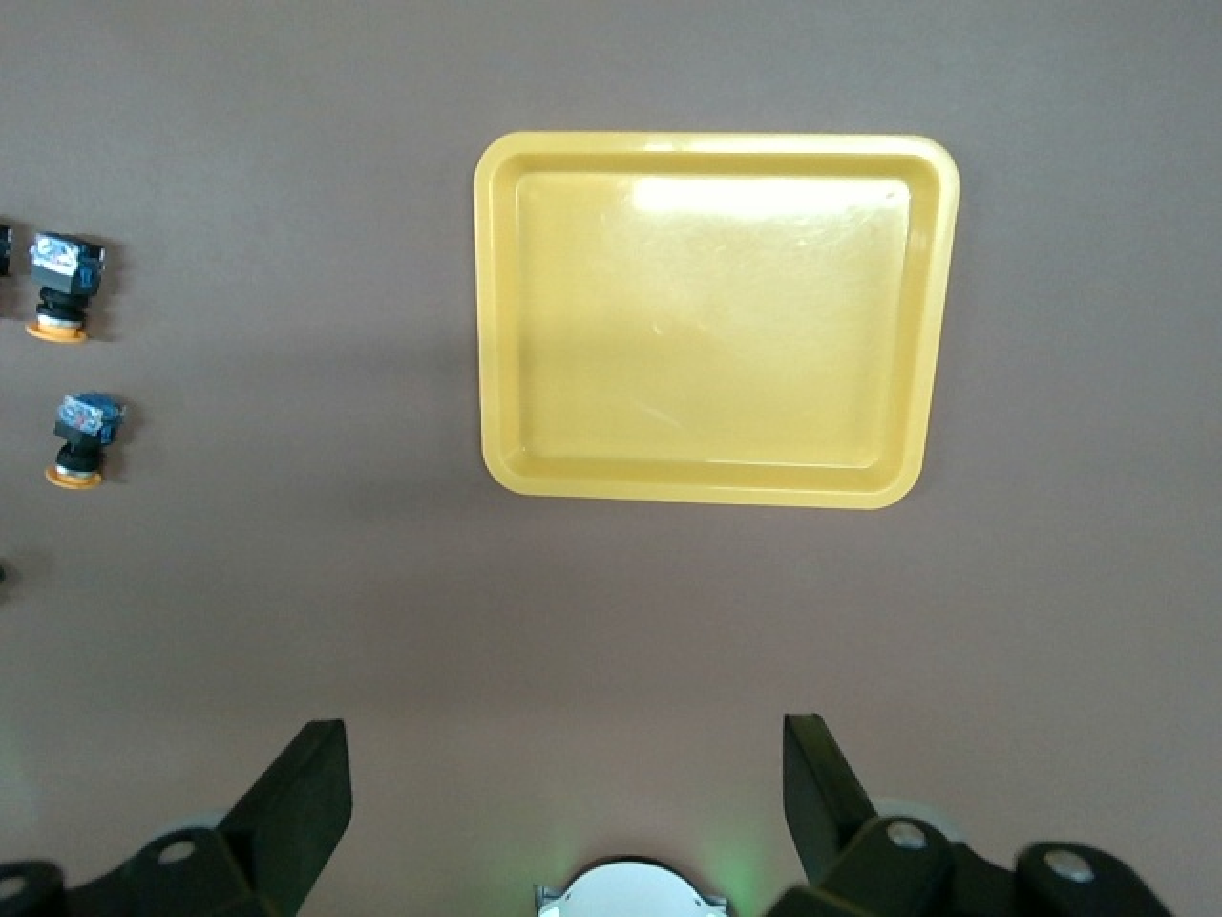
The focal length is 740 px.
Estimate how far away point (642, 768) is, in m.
0.675
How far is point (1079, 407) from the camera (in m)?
0.552
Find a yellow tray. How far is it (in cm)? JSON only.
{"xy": [495, 323], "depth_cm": 54.6}
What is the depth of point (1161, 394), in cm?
54.5
